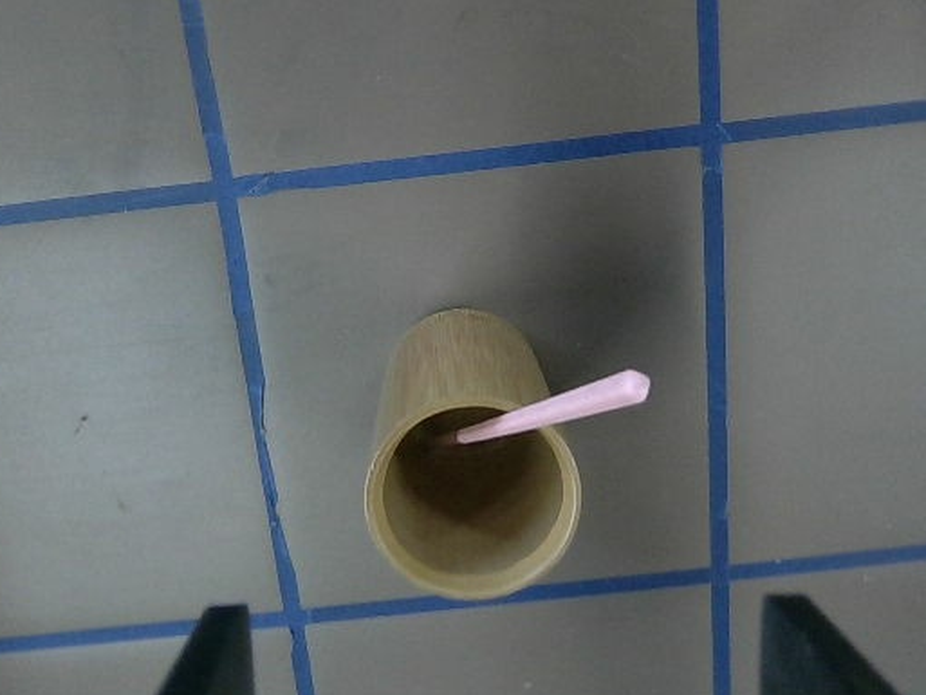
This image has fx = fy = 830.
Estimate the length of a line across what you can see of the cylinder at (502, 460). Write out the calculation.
True size ≈ 7.6 cm
Edge pixels: (375, 438), (576, 473)
Size in the image = √((576 − 375)² + (473 − 438)²) = 204 px
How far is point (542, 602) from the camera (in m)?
0.471
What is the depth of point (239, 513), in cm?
45.5
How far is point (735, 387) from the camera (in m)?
0.439
